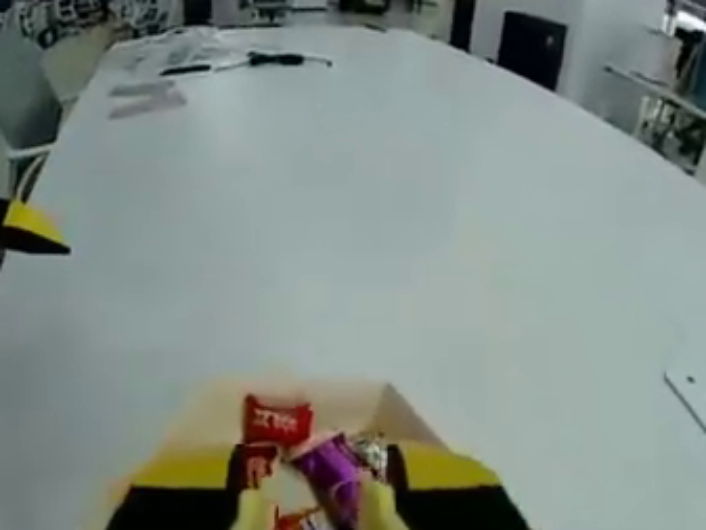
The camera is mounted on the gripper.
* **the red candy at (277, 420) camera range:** 25 cm
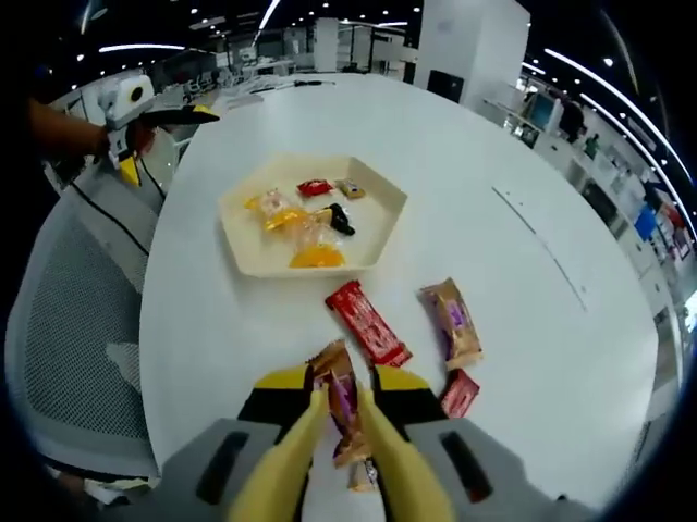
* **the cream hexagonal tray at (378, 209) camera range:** 27 cm
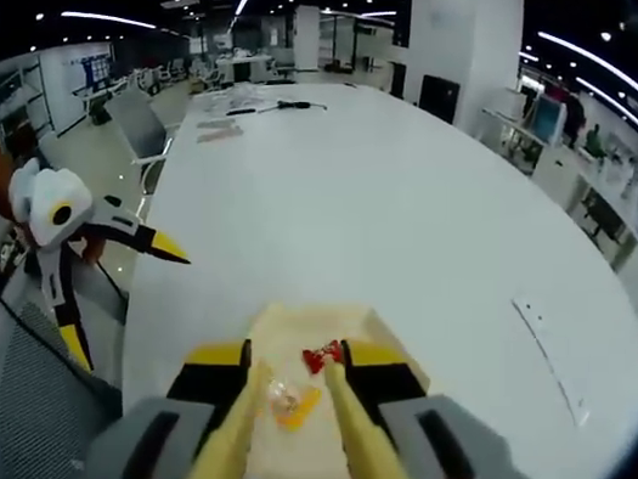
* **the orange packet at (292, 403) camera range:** 21 cm
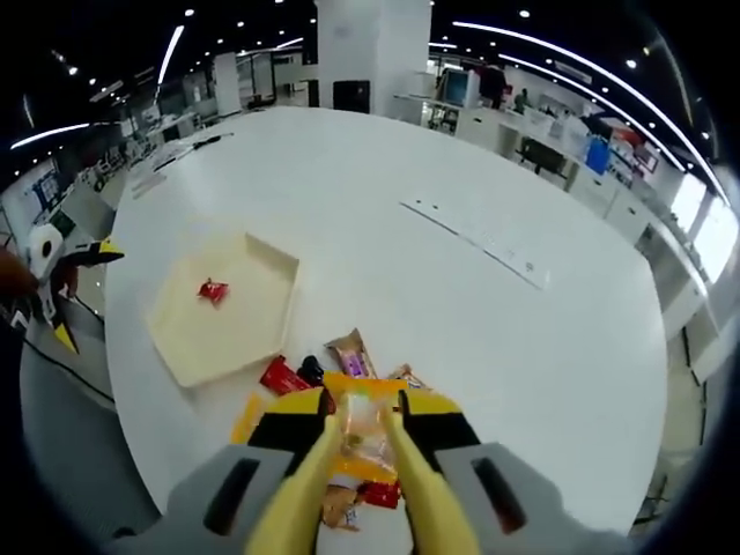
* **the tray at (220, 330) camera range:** 25 cm
